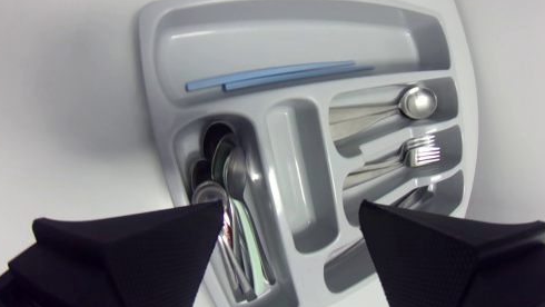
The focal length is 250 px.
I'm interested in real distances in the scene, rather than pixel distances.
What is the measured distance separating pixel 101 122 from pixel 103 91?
24mm

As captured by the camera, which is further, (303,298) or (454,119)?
(454,119)

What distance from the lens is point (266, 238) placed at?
20.9 cm

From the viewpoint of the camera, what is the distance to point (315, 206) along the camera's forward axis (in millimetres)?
223

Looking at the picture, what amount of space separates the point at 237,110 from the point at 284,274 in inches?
5.62

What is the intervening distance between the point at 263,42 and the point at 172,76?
85 mm

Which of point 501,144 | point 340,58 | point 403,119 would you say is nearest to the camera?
point 340,58

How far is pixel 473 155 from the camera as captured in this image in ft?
1.389

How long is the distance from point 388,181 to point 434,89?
148 millimetres

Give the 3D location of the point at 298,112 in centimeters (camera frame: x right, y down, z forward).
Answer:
(2.1, -3.3, 20.3)

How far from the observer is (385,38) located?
0.279 metres

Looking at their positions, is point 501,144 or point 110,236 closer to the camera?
point 110,236

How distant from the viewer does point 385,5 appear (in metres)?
0.207

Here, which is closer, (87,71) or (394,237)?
(394,237)

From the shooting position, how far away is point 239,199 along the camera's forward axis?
0.196 meters

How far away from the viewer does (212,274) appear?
0.174 m

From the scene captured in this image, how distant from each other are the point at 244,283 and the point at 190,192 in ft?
0.338

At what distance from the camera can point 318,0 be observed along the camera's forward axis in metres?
0.185

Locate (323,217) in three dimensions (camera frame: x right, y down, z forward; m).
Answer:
(0.044, 0.057, 0.218)

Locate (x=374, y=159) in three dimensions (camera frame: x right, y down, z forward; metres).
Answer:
(0.115, 0.008, 0.271)

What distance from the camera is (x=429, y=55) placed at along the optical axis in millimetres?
286

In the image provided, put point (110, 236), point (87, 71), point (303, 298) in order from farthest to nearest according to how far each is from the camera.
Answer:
point (303, 298)
point (87, 71)
point (110, 236)

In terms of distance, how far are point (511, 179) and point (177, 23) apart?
736 mm
